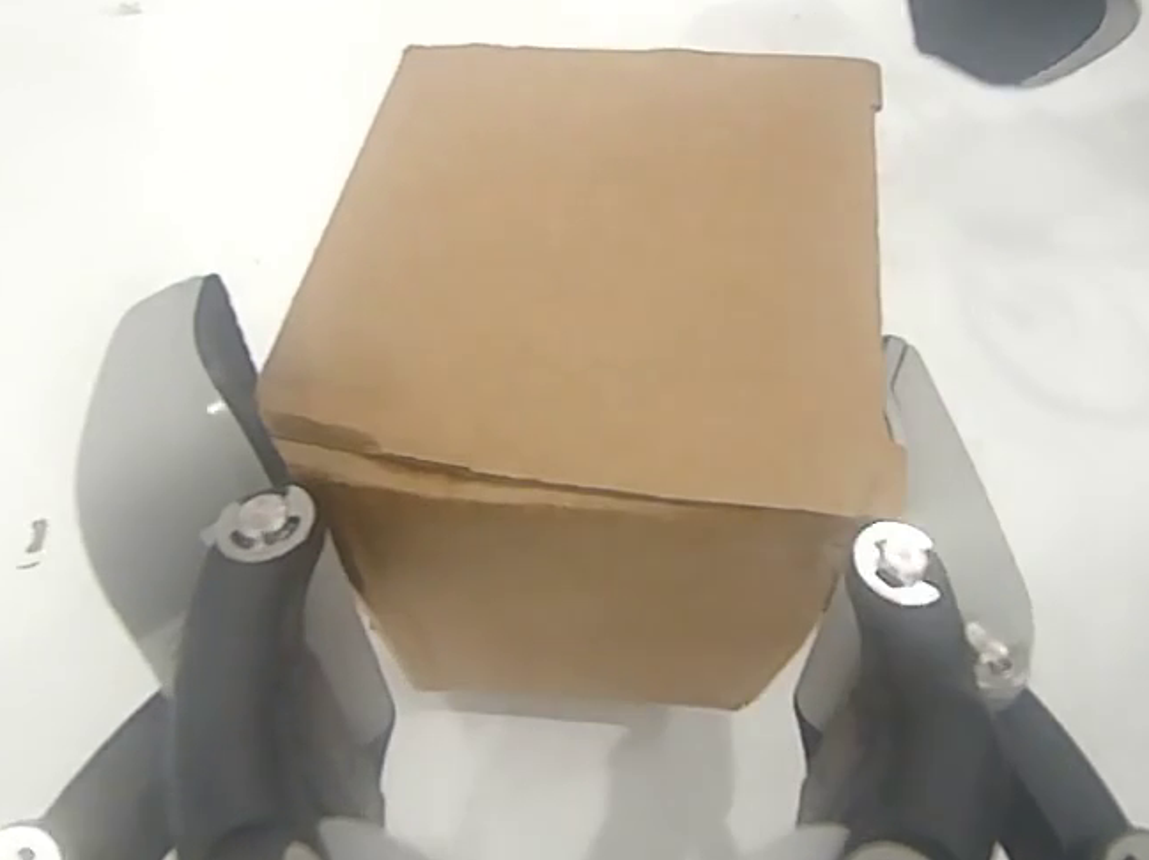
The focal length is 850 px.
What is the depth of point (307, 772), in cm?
6.9
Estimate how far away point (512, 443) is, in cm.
10.1
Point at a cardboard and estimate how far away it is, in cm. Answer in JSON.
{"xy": [574, 376], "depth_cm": 10.6}
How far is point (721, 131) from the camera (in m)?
0.13
